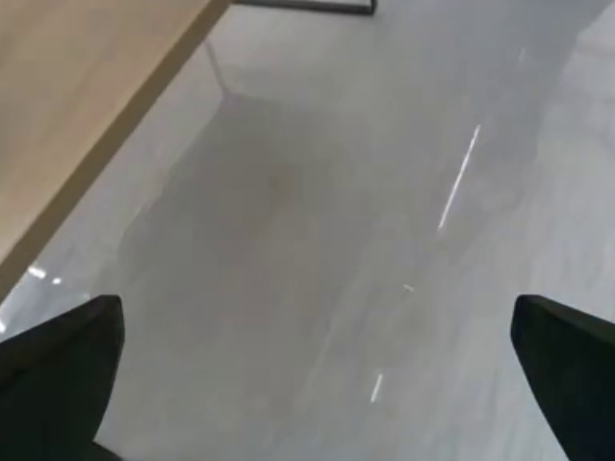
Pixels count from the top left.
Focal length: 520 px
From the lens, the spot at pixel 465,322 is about 11.7 inches away.
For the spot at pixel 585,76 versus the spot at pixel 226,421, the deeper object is the spot at pixel 585,76.
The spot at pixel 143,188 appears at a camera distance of 15.5 inches.
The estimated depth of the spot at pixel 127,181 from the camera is 15.8 inches.
